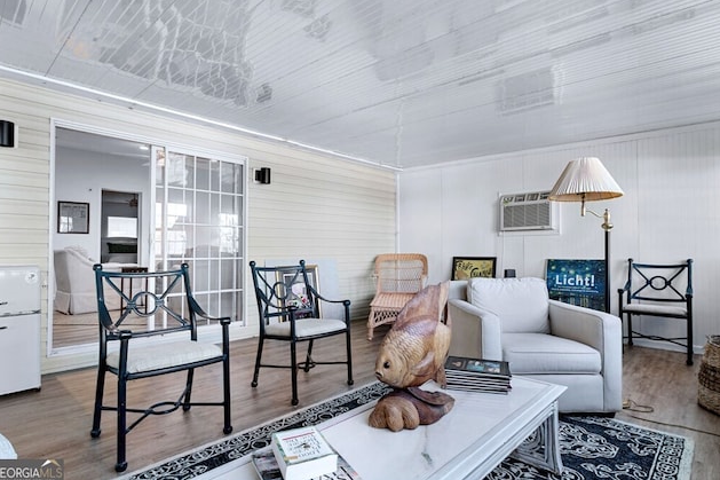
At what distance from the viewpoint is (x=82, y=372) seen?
342 cm

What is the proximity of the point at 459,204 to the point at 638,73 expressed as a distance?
125 inches

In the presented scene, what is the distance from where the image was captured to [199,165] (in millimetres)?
4446

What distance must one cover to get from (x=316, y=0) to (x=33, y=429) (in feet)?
9.98

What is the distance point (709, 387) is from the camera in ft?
8.63

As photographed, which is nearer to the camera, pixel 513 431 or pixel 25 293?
pixel 513 431

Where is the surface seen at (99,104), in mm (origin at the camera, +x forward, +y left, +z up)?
(3626, 2431, 1257)

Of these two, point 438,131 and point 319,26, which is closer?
point 319,26

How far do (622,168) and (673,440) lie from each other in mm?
3536

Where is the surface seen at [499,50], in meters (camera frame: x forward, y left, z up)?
(2.80, -1.00, 1.35)

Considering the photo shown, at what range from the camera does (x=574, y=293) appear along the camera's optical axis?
4.98 metres

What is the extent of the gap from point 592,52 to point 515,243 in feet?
10.2

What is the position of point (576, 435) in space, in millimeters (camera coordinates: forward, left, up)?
(2296, -1261, -1142)

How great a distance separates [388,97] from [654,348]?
4025mm

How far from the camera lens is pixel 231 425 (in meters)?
2.41

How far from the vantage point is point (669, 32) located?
2.56m

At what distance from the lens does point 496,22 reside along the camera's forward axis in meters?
2.45

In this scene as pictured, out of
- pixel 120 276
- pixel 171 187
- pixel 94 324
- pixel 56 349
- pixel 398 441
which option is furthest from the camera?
pixel 94 324

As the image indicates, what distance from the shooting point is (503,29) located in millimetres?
2527

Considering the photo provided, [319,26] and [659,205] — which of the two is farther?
[659,205]

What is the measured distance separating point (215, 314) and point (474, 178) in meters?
4.15

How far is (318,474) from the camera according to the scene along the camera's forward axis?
3.71 feet

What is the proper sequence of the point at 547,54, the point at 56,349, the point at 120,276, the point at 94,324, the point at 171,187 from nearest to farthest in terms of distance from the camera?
the point at 120,276, the point at 547,54, the point at 56,349, the point at 171,187, the point at 94,324
